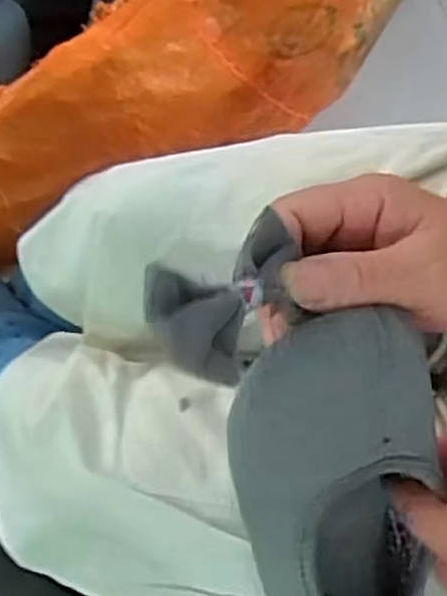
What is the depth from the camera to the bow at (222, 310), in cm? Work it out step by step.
Edges: (147, 323), (298, 249)
True size across the line of sight ≈ 6.2 cm
Size in pixels = √((298 - 147)² + (323 - 249)²) = 168 px
Focal length ≈ 750 px
Depth = focal length × true size / size in pixels = 750 × 6.2 / 168 = 27.7 cm
